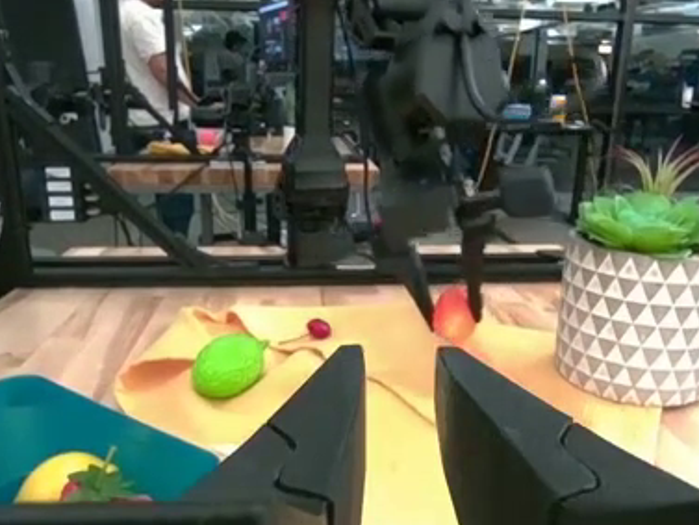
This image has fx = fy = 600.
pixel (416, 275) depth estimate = 484 millimeters.
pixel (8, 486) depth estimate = 373 millimeters.
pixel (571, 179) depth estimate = 4832 millimeters.
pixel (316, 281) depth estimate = 765 millimeters.
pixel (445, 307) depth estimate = 480 millimeters.
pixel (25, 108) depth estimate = 695 millimeters.
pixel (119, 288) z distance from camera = 749 millimeters.
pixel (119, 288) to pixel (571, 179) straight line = 4631 millimeters.
